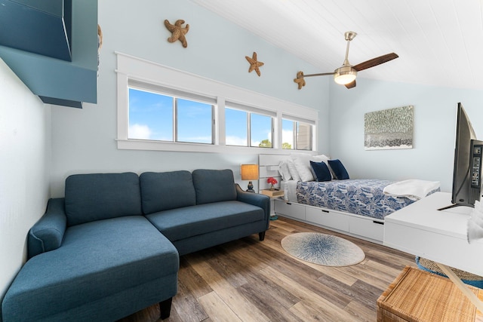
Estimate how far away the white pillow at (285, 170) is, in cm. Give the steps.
Endpoints: (281, 160), (287, 180)
Physical span ≈ 39.5 cm
Span in the image = √((287 − 281)² + (180 − 160)²) = 21 px
Focal length ≈ 190 px
Depth = focal length × physical span ÷ span in the image = 190 × 39.5 ÷ 21 = 357.4 cm
